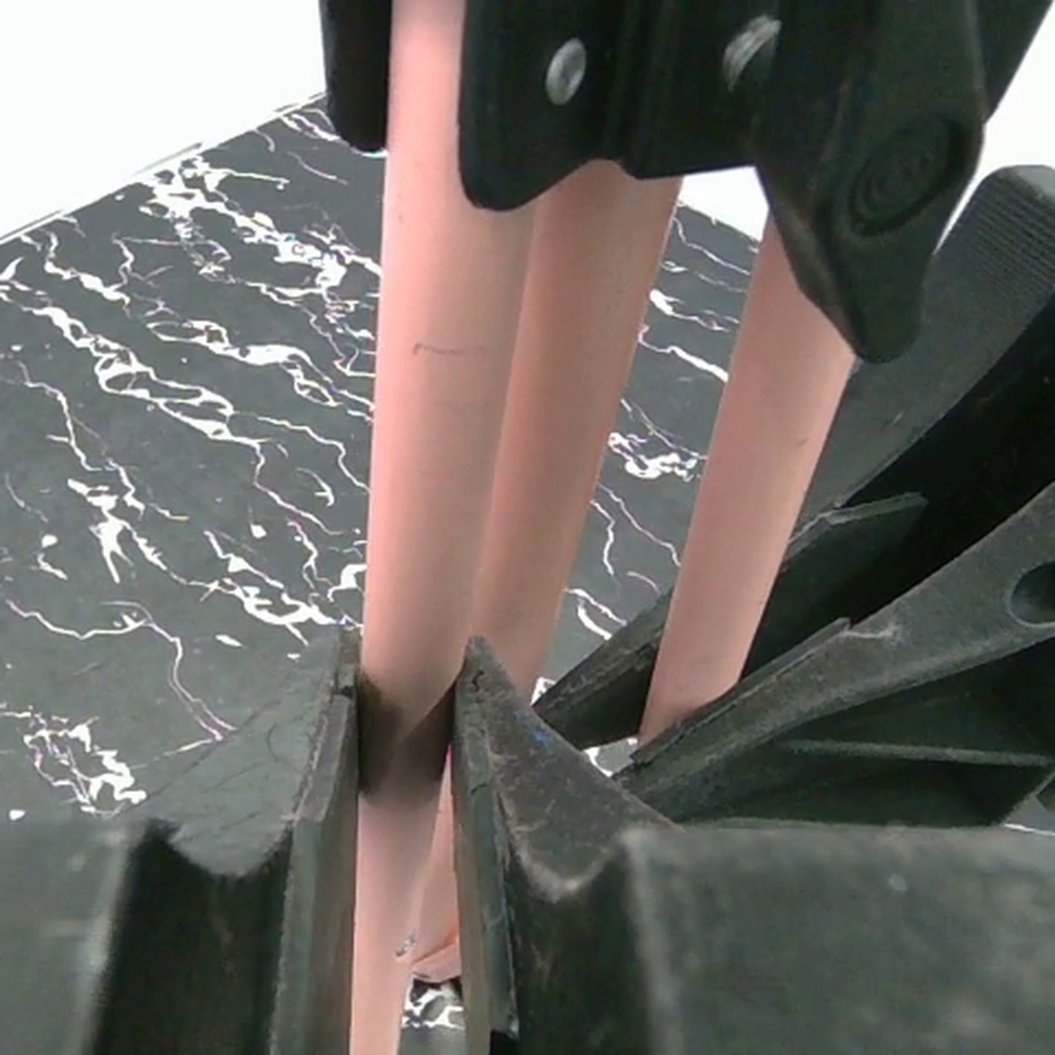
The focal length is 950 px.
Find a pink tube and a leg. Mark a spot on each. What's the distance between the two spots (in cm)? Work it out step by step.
Pink tube: pixel (451, 242), depth ≈ 9.0 cm
Leg: pixel (794, 361), depth ≈ 10.9 cm
Offset across the image ≈ 4.1 cm
Depth offset = 10.9 − 9.0 = 1.9 cm
Distance = √(offset across the image² + depth offset²) = √(4.1² + 1.9²) = 4.5 cm
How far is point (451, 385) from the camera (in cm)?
9.7
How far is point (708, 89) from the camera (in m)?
0.092
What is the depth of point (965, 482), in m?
0.159
